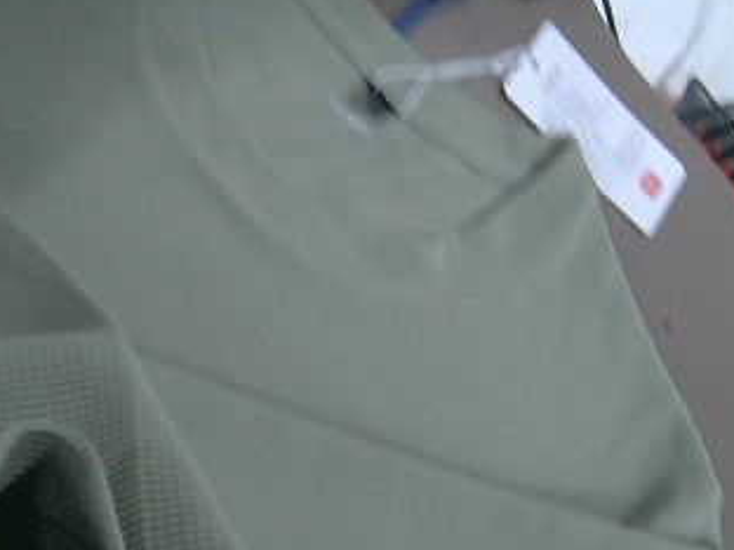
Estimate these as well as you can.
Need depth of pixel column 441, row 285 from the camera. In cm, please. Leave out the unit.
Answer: 44.1
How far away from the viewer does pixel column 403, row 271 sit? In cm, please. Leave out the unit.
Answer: 43.3
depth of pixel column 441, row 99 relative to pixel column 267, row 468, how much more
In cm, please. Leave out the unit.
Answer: 5.9
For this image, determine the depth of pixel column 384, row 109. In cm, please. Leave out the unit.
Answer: 43.6
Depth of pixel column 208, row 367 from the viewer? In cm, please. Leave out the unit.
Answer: 38.5
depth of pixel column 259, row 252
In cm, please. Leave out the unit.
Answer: 40.1
